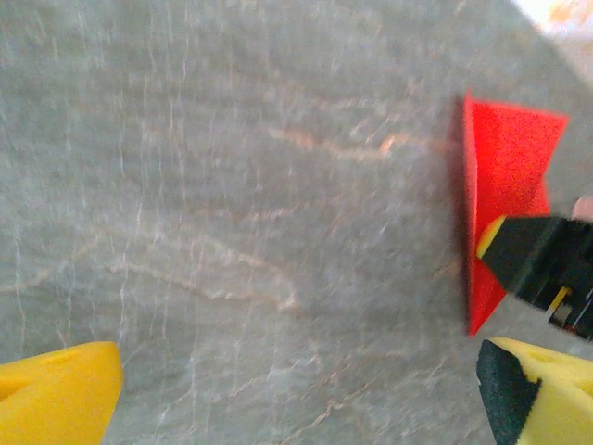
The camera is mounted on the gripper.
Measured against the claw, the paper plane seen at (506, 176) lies right.
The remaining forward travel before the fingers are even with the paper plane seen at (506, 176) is twenty-two centimetres.
